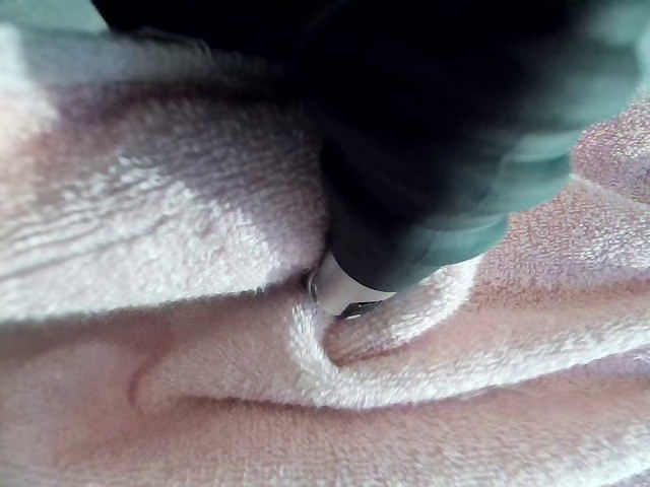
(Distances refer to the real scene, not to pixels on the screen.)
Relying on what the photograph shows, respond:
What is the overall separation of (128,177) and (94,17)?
1.62 inches

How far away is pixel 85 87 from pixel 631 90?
12.1 centimetres

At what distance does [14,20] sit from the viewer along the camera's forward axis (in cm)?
7.0

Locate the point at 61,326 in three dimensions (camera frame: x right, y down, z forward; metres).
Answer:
(-0.088, 0.024, 0.099)

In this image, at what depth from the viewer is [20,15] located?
0.07 m

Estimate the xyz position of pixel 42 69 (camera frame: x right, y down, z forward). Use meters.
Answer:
(-0.076, -0.047, 0.078)

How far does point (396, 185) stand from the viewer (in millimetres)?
65

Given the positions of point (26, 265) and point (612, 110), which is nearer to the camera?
point (612, 110)

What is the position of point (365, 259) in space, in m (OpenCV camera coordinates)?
(0.007, 0.002, 0.070)

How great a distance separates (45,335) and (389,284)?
0.11m

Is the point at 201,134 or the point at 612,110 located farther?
the point at 201,134

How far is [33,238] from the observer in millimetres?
84

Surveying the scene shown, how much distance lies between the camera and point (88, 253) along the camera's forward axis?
0.287 ft

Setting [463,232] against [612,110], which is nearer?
[612,110]

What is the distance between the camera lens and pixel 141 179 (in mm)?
86

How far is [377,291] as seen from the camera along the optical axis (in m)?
0.07

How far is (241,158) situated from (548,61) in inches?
2.83

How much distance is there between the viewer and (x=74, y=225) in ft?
0.28

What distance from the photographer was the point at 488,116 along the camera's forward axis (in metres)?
0.05
